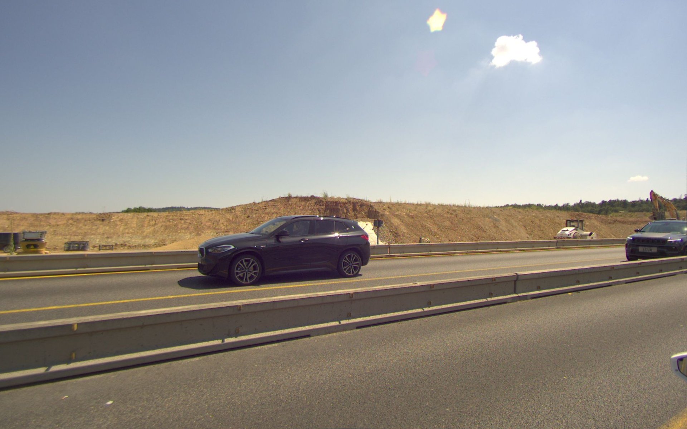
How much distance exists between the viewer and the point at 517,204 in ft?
231

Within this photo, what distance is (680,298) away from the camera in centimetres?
681

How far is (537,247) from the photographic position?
18.1 m

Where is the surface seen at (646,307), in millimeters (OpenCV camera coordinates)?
(5198, 1516, 6103)

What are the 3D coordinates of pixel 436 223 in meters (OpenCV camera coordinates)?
(13.28, 0.90, 51.57)

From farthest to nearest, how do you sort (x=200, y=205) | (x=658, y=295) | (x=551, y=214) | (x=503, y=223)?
1. (x=551, y=214)
2. (x=503, y=223)
3. (x=200, y=205)
4. (x=658, y=295)

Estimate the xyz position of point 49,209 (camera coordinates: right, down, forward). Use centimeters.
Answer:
(-3771, -91, 4487)

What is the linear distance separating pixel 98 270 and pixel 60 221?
45.4 meters

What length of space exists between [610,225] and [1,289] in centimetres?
9774

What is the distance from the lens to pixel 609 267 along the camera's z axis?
8809mm

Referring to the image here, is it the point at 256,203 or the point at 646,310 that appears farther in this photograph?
the point at 256,203

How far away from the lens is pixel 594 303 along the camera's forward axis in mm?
6384

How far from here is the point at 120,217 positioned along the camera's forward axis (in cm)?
4691

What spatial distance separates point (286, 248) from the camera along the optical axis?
8.29 meters

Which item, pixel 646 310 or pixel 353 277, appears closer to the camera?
pixel 646 310

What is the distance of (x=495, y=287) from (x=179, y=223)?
48259mm

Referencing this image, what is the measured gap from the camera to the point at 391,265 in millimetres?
10631

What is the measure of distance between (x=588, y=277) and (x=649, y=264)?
357cm

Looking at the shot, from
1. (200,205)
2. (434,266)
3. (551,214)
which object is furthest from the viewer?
(551,214)

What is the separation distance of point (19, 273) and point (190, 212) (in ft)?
144

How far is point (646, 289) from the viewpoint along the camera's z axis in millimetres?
7745

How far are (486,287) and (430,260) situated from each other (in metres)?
5.84
